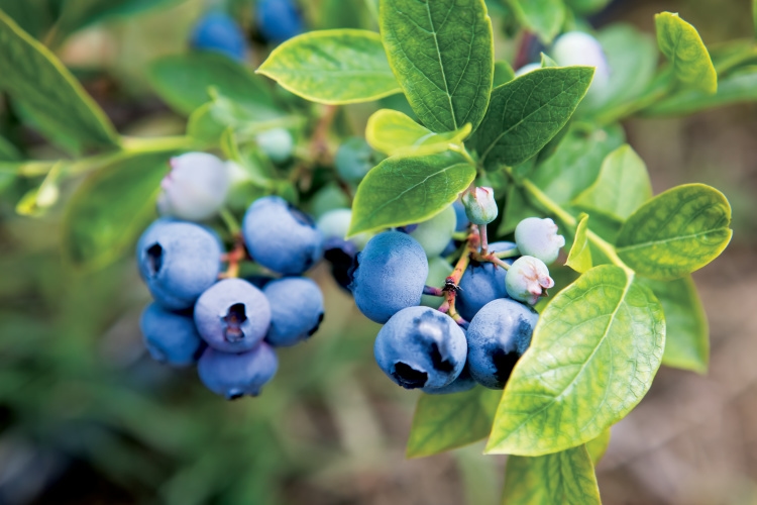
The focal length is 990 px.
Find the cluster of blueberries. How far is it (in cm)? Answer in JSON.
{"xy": [219, 296], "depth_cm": 18.7}
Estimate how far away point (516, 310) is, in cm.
16.5
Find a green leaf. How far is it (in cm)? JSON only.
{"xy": [581, 366], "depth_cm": 15.9}
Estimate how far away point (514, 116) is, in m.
0.168
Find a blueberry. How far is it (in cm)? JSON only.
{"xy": [421, 348], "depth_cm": 15.9}
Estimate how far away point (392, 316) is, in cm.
16.7
